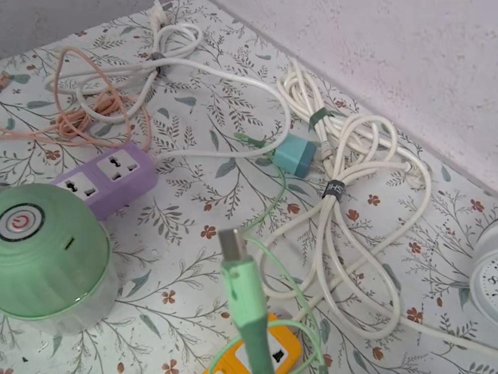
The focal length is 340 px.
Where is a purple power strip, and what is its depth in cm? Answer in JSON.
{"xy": [117, 175], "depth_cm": 36.4}
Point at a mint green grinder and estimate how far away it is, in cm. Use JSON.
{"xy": [36, 257], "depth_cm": 22.0}
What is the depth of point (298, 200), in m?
0.417
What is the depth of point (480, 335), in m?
0.357
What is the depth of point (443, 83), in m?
0.482
